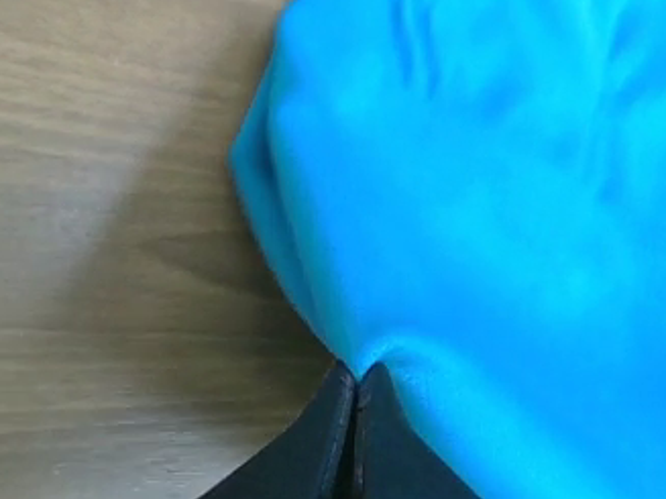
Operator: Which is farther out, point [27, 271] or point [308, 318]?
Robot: Point [308, 318].
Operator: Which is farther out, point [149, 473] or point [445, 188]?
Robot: Point [445, 188].
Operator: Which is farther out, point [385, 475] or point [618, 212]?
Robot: Point [618, 212].
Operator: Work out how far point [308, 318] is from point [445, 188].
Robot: Roughly 7.6 centimeters.
